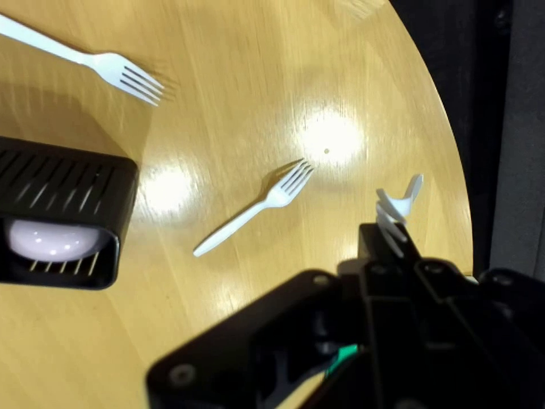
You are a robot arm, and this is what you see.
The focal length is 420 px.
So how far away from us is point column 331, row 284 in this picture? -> Approximately 0.118 m.
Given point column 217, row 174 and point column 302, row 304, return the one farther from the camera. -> Point column 217, row 174.
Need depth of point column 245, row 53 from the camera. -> Approximately 0.344 m.
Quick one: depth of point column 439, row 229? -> Approximately 0.487 m.
